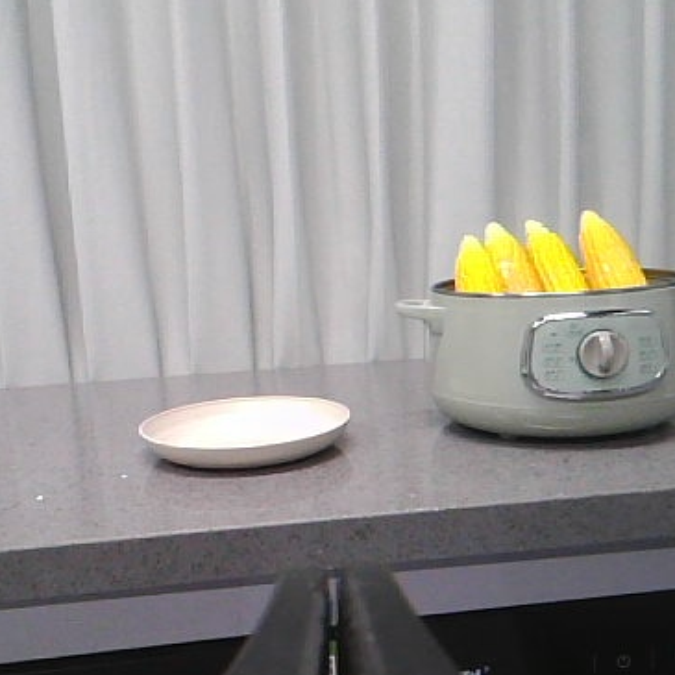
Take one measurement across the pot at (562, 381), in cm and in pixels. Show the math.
Real size: about 11.9 cm
Opposite edges: (558, 292), (565, 434)
Apparent size = sqrt((565 - 558)^2 + (434 - 292)^2) = 142 px
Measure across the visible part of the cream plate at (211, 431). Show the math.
Real size: about 18.9 cm
Opposite edges: (139, 431), (341, 431)
Apparent size = 341 - 139 = 202 px
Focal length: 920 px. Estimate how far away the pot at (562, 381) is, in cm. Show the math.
Depth = focal length * real size / apparent size = 920 * 11.9 / 142 = 77.1 cm
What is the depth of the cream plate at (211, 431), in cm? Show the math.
Depth = focal length * real size / apparent size = 920 * 18.9 / 202 = 86.1 cm
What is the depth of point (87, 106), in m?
1.165
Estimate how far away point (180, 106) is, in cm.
116.8
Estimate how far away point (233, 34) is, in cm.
117.9
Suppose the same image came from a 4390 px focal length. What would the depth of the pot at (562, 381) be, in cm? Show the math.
Depth = focal length * real size / apparent size = 4390 * 11.9 / 142 = 367.9 cm
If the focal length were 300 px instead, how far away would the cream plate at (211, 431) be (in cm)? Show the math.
Depth = focal length * real size / apparent size = 300 * 18.9 / 202 = 28.1 cm
